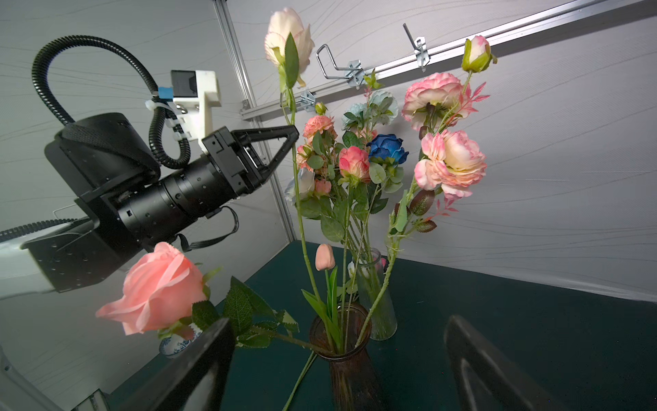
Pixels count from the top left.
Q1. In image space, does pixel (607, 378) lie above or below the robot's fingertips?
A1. below

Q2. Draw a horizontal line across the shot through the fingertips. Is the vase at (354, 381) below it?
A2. yes

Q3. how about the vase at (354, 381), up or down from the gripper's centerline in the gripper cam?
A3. down

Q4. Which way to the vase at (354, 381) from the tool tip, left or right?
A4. right

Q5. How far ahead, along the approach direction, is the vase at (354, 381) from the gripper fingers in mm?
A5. 143

